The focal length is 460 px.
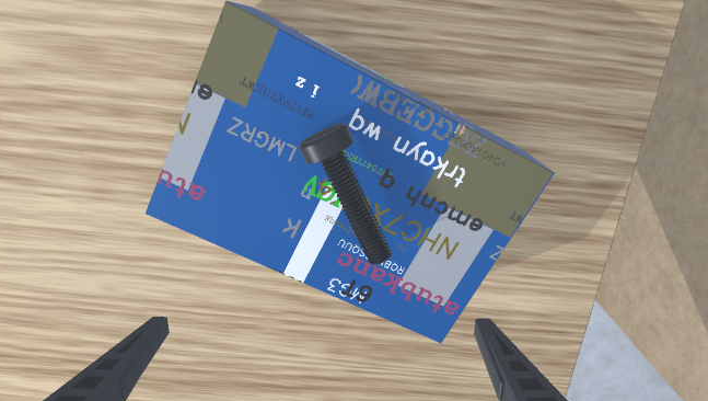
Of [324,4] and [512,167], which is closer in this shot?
[512,167]

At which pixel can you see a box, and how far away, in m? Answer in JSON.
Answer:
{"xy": [292, 206], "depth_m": 0.295}

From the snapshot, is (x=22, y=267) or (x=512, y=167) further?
(x=22, y=267)

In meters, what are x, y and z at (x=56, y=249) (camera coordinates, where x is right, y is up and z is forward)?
(-0.243, -0.040, 0.384)

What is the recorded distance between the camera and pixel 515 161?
281 mm

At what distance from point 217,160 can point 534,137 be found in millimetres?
229

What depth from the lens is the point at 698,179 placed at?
2.171 ft

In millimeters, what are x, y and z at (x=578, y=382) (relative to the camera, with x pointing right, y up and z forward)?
(711, -576, 1444)

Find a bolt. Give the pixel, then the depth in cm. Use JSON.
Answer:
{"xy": [347, 187], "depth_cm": 26.7}

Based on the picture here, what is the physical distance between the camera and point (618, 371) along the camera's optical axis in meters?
1.43

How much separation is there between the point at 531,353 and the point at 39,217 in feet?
1.41

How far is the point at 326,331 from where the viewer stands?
1.329ft

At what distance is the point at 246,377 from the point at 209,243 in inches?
5.31

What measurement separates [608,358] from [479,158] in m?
1.43

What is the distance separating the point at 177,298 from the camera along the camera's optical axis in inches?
15.64

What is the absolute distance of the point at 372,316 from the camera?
1.308 feet

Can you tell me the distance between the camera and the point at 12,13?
32.3 centimetres

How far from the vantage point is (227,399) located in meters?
0.43

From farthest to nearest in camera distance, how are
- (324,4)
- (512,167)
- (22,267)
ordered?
(22,267)
(324,4)
(512,167)
